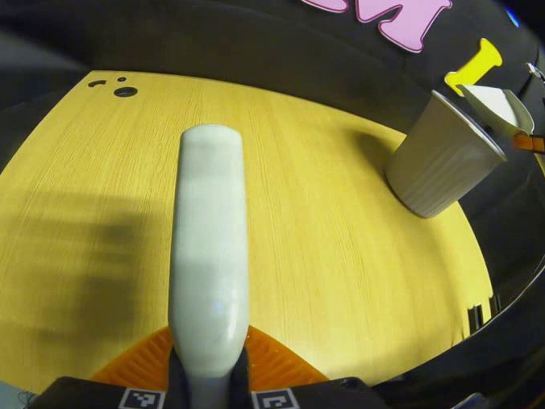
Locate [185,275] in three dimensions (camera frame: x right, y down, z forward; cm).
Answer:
(-3.6, 3.5, 10.3)

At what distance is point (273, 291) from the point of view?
29.6 centimetres

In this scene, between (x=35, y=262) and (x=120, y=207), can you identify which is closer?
(x=35, y=262)

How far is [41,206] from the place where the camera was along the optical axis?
237mm

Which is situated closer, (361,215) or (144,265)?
(144,265)

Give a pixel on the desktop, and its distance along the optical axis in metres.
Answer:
(334, 254), 0.367 metres

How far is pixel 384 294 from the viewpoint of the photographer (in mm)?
356

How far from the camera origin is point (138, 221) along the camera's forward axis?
286 mm

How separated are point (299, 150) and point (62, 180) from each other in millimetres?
424

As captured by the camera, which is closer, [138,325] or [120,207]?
[138,325]

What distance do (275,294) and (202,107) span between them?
43.4cm

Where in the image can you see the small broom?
[501, 110]

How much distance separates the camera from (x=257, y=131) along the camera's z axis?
0.500m

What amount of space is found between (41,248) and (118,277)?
0.360 ft

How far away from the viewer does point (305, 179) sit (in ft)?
1.475

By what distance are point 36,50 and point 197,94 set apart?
0.448 meters

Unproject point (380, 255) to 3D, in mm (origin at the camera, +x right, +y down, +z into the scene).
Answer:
(187, 92, 402)

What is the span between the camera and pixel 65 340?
16.3 cm

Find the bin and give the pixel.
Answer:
[443, 164]

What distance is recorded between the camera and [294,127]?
1.826 feet
